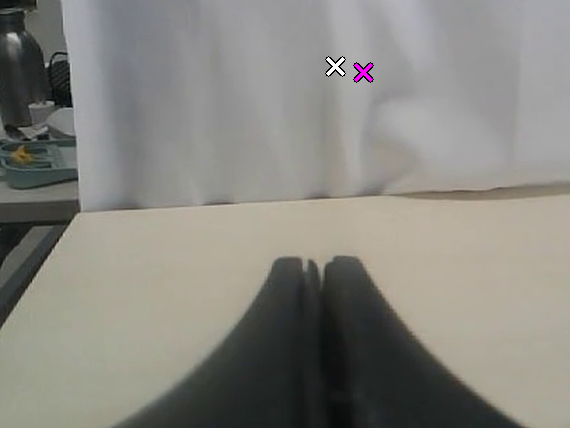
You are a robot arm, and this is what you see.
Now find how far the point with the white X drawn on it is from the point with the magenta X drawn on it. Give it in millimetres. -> 28
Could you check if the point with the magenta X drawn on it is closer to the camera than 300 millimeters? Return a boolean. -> false
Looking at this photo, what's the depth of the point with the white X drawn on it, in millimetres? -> 667
